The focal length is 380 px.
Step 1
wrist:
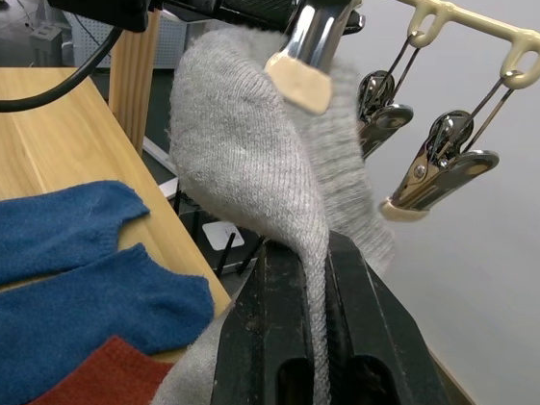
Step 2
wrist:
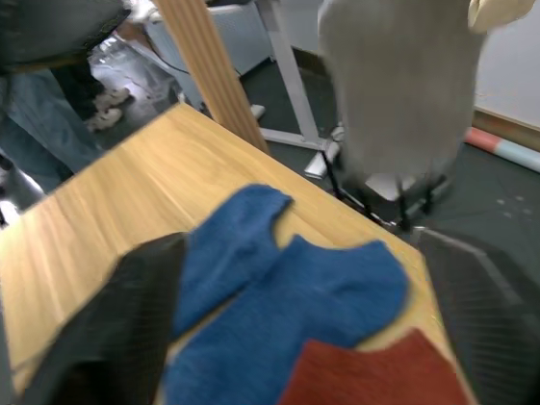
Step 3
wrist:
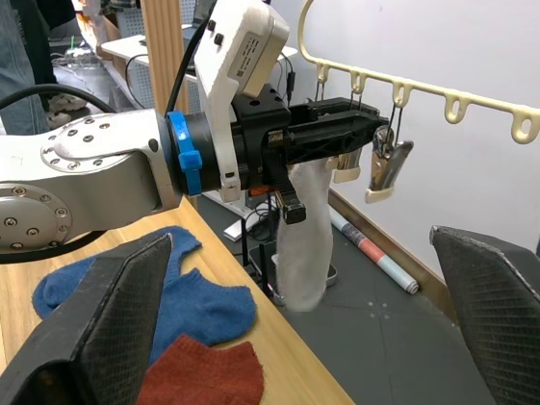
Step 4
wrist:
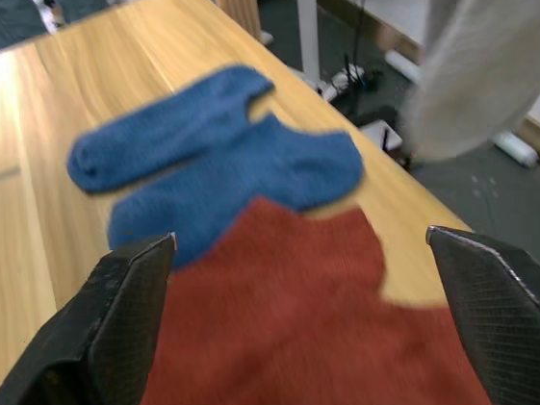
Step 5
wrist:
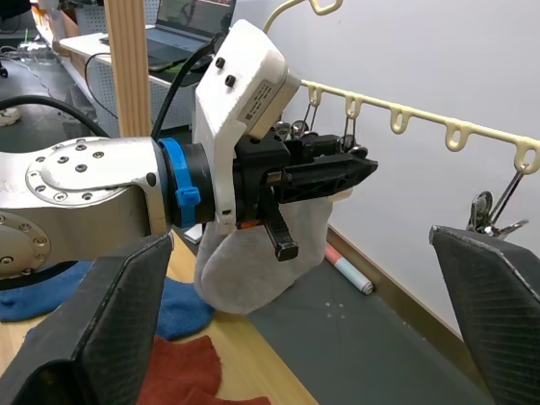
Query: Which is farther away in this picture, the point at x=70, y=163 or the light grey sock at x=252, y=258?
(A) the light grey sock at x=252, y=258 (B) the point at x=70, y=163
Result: A
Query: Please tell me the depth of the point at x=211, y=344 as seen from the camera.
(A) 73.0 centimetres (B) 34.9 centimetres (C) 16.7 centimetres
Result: B
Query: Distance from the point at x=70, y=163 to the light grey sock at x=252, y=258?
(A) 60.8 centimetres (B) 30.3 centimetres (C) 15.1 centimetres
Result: C
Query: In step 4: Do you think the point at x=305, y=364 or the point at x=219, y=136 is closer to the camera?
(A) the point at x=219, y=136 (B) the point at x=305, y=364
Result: B
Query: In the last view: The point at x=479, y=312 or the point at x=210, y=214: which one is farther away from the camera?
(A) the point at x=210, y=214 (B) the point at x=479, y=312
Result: A
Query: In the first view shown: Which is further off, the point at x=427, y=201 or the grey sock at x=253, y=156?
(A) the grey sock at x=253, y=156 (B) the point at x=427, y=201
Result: B
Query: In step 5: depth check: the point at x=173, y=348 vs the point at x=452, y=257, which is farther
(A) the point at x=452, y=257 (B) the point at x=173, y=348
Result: B
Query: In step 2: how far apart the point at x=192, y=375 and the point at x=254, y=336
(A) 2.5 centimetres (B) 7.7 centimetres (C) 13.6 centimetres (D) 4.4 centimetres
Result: D
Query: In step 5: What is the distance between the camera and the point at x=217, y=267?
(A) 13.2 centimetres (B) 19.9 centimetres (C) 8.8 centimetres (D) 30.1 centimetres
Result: D
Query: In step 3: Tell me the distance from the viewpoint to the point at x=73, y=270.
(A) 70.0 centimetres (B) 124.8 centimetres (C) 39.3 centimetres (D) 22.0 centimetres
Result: C
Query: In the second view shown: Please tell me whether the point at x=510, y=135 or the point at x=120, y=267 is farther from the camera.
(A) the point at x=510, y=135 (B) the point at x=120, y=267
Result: A
